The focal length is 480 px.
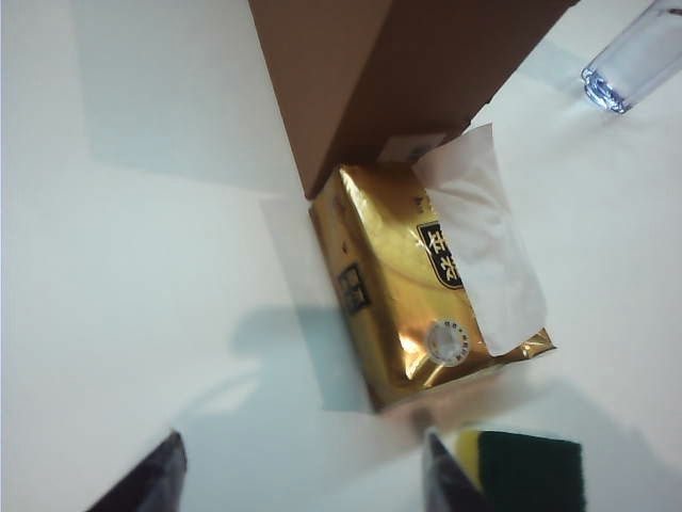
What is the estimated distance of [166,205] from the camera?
0.29 metres

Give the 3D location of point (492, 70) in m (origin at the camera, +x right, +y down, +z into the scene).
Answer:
(0.074, -0.096, 0.251)

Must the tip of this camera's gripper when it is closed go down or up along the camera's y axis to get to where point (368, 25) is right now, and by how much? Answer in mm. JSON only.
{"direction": "up", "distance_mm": 138}

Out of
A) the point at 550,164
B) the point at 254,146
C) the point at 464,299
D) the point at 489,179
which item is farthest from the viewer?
the point at 550,164

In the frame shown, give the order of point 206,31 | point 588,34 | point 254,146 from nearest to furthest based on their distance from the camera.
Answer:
point 254,146
point 206,31
point 588,34

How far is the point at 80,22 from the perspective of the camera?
0.32 metres

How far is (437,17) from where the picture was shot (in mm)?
204

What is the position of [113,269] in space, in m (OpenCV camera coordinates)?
(-0.132, 0.007, 0.271)

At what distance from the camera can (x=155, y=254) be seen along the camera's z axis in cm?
28.2

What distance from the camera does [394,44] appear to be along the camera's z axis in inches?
8.33

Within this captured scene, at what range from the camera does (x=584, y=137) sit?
0.46 metres

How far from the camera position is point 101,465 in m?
0.24

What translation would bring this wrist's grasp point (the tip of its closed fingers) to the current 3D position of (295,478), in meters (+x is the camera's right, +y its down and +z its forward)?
(-0.020, 0.081, 0.166)

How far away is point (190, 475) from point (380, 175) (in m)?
0.19

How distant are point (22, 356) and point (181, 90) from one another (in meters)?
0.19

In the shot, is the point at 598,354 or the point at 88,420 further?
the point at 598,354

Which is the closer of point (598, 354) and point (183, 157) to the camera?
point (183, 157)

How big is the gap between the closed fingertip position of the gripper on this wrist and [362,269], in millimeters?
179

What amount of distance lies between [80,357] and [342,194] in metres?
0.16

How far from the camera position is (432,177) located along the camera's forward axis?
0.28 meters

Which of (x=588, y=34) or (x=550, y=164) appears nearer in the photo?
(x=550, y=164)

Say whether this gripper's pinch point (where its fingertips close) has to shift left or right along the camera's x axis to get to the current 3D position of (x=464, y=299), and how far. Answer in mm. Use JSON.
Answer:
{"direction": "right", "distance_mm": 71}

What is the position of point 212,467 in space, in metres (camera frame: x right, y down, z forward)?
(-0.071, 0.108, 0.250)

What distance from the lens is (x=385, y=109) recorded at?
255 mm

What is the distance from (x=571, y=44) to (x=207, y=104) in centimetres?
39.4

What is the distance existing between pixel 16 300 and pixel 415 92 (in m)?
0.23
